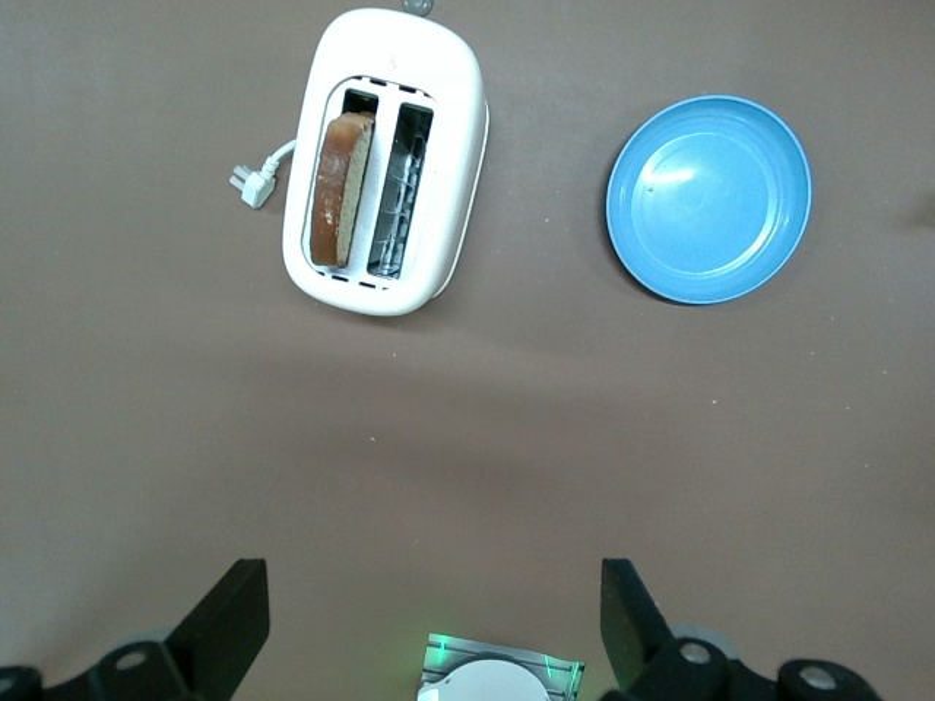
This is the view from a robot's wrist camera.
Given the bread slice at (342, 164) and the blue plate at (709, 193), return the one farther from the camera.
the blue plate

